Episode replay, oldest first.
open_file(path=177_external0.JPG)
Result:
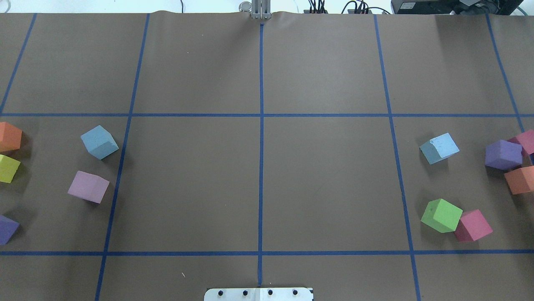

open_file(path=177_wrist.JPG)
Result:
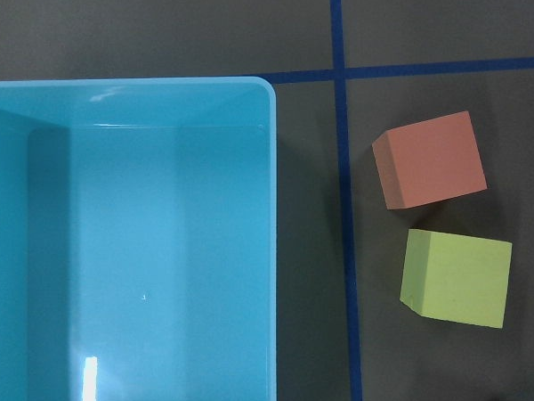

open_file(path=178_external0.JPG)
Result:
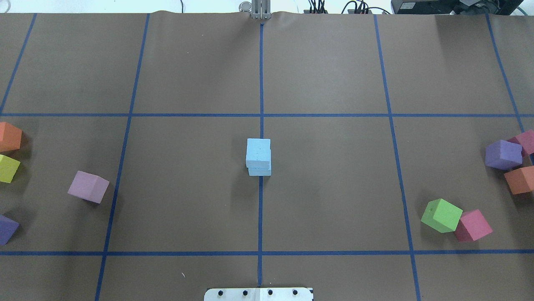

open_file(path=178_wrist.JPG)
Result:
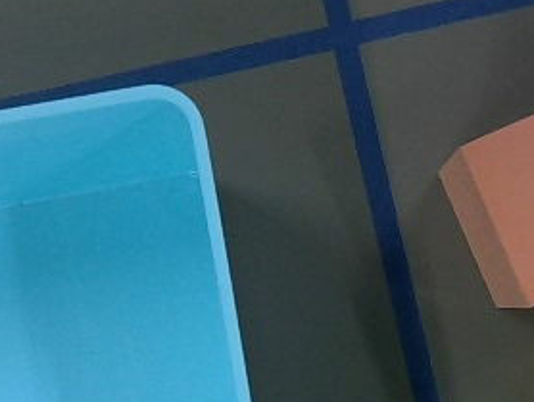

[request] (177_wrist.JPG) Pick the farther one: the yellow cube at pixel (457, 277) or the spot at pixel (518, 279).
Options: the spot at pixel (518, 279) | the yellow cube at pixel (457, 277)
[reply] the spot at pixel (518, 279)
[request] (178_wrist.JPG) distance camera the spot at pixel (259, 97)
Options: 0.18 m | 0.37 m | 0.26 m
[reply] 0.37 m
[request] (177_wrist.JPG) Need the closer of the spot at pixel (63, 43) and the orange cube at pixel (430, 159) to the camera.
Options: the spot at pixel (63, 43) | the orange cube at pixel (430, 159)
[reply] the orange cube at pixel (430, 159)
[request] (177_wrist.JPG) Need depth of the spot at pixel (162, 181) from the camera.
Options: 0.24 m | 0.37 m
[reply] 0.37 m
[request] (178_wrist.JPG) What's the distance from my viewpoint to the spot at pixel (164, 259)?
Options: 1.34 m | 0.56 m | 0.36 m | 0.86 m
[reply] 0.36 m
